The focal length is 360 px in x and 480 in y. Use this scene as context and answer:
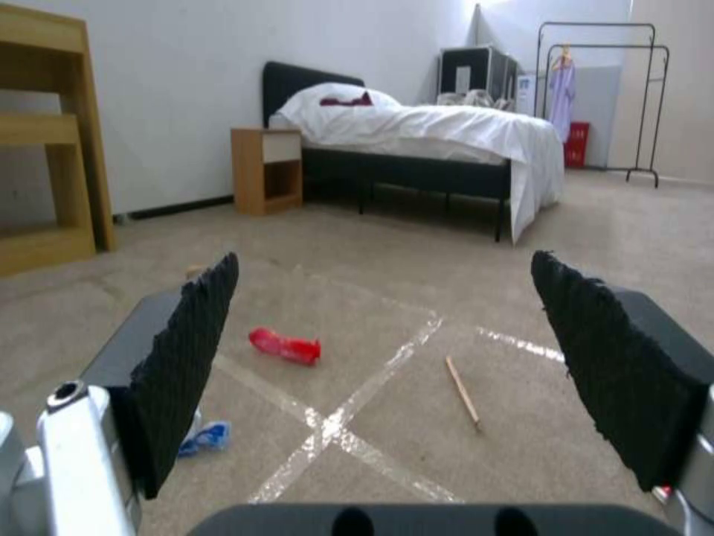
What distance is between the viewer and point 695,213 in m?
2.905

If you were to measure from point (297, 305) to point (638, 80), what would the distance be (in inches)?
222.79

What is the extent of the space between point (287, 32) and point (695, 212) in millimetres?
3531

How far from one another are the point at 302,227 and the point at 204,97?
1092 millimetres

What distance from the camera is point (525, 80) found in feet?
16.162

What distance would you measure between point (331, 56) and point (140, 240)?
2363mm

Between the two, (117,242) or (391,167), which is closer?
(117,242)

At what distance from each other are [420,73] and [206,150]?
11.350ft

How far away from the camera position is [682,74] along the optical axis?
15.071 feet

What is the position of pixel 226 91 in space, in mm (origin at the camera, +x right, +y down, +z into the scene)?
(-983, -998, 2695)

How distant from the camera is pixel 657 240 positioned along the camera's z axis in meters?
2.170

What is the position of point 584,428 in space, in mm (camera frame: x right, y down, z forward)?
(500, 263, 795)

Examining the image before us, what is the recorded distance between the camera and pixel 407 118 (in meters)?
2.290

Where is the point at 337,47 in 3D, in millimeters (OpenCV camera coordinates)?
(-210, -1674, 3632)

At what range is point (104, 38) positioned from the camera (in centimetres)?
204.3

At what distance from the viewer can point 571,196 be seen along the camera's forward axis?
335.4 centimetres

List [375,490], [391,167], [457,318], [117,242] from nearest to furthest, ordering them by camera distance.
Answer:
[375,490] < [457,318] < [117,242] < [391,167]

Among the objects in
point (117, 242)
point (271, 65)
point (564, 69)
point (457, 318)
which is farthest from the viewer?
point (564, 69)

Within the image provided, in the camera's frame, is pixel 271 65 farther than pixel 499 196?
Yes

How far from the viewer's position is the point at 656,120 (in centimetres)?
471.7

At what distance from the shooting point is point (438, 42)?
17.771ft

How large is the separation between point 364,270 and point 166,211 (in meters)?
1.575
